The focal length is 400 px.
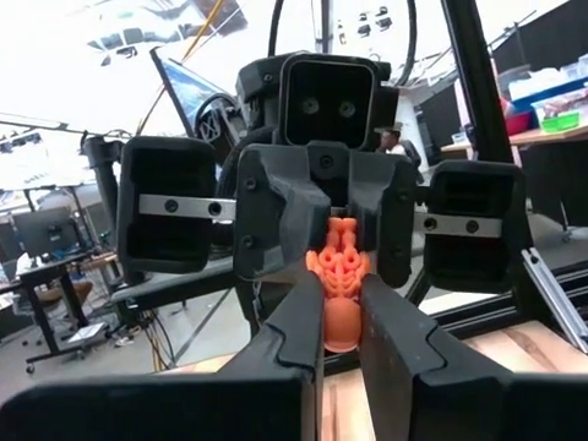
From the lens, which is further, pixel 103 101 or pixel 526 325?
pixel 103 101

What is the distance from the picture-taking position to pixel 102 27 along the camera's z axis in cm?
362.9

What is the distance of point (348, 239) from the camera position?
10.9cm

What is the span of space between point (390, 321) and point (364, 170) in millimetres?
97

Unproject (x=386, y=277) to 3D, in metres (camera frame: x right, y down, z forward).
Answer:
(0.039, 0.024, 0.167)

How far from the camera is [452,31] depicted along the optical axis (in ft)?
1.714

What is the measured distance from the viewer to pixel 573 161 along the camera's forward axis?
9.303 feet

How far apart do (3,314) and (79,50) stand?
11.641 feet

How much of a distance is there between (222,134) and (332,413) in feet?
1.214

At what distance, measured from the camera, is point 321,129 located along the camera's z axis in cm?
20.4

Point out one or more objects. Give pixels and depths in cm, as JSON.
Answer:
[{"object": "trinket", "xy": [337, 288], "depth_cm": 9.9}]

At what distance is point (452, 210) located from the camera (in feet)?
0.629

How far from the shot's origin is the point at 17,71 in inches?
135.93

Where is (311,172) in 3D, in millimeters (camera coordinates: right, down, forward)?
(9, -23, 187)

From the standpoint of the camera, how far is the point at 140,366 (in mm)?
3138

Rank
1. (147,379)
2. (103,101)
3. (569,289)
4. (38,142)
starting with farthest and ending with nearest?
(38,142), (103,101), (569,289), (147,379)

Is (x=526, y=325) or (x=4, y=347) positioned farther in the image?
(x=4, y=347)

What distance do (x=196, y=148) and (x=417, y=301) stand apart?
0.490 metres
